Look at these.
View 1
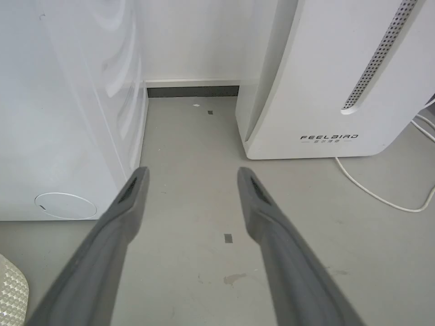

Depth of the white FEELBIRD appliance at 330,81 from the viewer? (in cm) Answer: 45.0 centimetres
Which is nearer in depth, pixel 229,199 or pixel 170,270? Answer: Pixel 170,270
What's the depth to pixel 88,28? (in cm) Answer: 26.6 centimetres
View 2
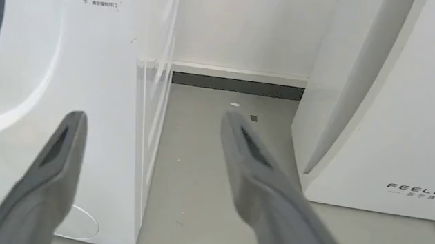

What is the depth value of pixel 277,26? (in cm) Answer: 84.1 centimetres
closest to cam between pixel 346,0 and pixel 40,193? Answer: Pixel 40,193
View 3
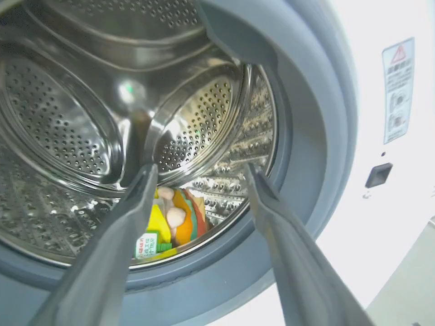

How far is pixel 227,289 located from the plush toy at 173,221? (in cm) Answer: 16.4 centimetres
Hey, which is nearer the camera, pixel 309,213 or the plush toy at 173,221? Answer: Pixel 309,213
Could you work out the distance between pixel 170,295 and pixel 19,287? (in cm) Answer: 15.2 centimetres
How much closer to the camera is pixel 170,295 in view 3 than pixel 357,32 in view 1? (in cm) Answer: 11.8 centimetres
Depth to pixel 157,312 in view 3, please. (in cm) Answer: 24.2 centimetres
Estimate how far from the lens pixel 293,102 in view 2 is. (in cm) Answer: 97.8 centimetres
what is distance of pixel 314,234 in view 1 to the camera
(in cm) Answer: 52.3 centimetres
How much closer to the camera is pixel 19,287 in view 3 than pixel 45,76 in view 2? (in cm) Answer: 14.6 centimetres
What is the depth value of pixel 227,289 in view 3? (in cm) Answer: 24.8 centimetres
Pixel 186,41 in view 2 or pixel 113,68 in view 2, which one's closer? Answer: Pixel 113,68 in view 2
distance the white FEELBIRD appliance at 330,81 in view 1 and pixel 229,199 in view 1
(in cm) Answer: 32.9 centimetres
